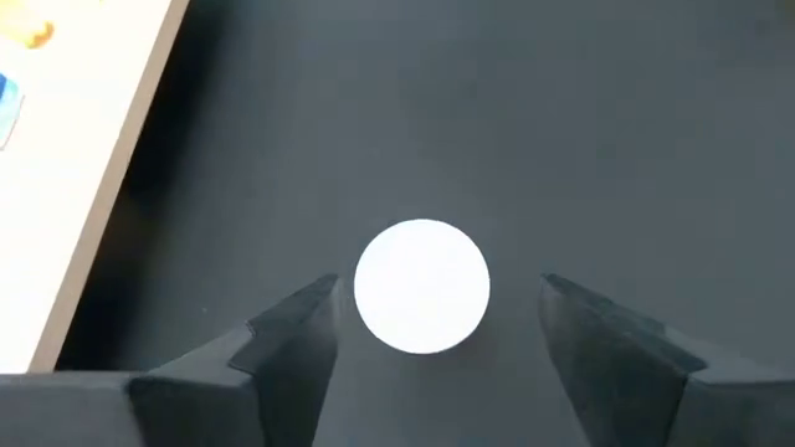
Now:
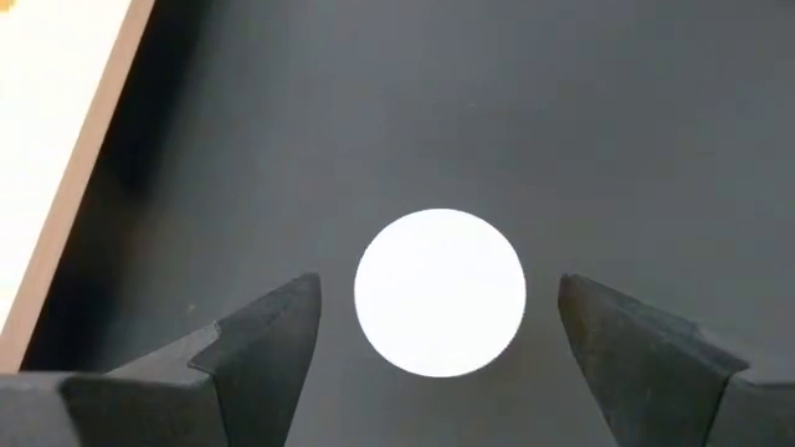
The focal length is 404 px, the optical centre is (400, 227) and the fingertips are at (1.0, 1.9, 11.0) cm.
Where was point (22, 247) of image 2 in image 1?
[64, 251]
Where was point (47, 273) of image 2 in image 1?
[82, 276]
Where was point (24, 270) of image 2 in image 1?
[63, 273]
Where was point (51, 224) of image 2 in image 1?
[88, 228]
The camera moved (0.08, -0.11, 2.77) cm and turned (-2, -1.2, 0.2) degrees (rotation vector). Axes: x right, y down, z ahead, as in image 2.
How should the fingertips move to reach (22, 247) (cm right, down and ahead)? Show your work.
Same point in image 1: (64, 251)
Lens distortion: small
Without the rotation = (64, 251) rotated by (2, 1.2, -0.2) degrees = (79, 238)
Shift in x = 79 - 22 = 57 px
Pixels from centre = 79 - 400 = -321 px
Depth = (focal length · move right - pixels from centre · move ahead) / shift = (404 · 0.08 - (-321) · 2.77) / 57 = (32.32 - (-889.17)) / 57 = 921.49 / 57 = 16.2 cm
Right of the camera ≈ -15.4 cm
Down from the camera ≈ 0.8 cm
Offset = (right, down, depth) - fingertips = (-15.4, 0.8, 16.2) - (1.0, 1.9, 11.0) = (-16.4, -1.1, 5.2) cm
Between the fingers? no
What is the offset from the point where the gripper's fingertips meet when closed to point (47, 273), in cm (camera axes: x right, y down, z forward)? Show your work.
Same point in image 1: (82, 276)
Lens distortion: small
Without the rotation = (82, 276) rotated by (2, 1.2, -0.2) degrees = (97, 262)
Shift in x = 97 - 47 = 50 px
Pixels from centre = 97 - 400 = -303 px
Depth = (focal length · move right - pixels from centre · move ahead) / shift = (404 · 0.08 - (-303) · 2.77) / 50 = (32.32 - (-839.31)) / 50 = 871.63 / 50 = 17.4 cm
Right of the camera ≈ -15.4 cm
Down from the camera ≈ 2.0 cm
Offset = (right, down, depth) - fingertips = (-15.4, 2.0, 17.4) - (1.0, 1.9, 11.0) = (-16.4, 0.1, 6.4) cm
Between the fingers? no
